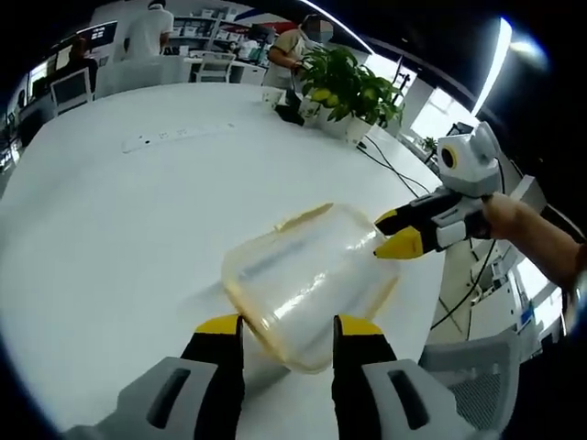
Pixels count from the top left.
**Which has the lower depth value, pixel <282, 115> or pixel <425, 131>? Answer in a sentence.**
Pixel <282, 115> is in front.

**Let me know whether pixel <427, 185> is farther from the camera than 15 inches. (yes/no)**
yes

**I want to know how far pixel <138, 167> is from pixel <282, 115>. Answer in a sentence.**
It comes to 19.6 inches.

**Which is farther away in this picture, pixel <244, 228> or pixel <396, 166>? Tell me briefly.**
Probably pixel <396, 166>.

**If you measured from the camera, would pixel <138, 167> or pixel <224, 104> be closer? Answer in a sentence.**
The nearer one is pixel <138, 167>.

